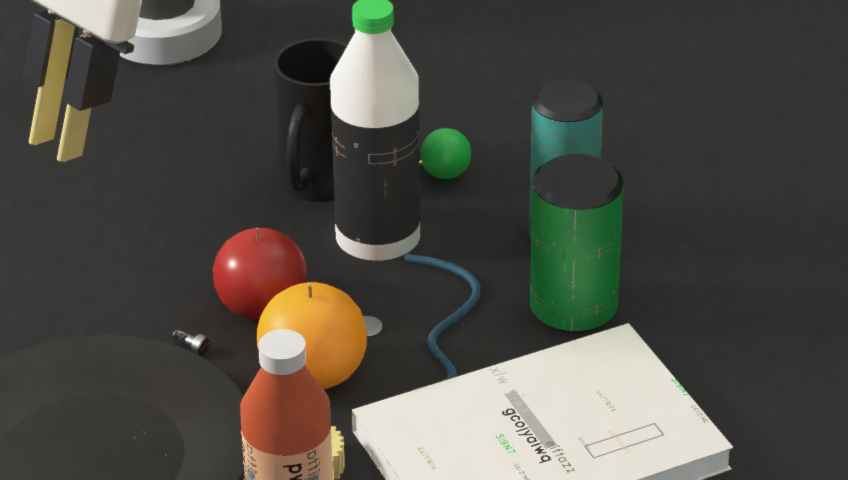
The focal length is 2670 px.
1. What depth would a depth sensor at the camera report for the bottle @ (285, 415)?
171 cm.
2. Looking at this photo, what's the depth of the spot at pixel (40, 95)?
It's about 189 cm away.
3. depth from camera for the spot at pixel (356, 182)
Roughly 202 cm.
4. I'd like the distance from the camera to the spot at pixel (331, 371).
About 190 cm from the camera.
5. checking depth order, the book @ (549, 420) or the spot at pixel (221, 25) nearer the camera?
The nearer one is the book @ (549, 420).
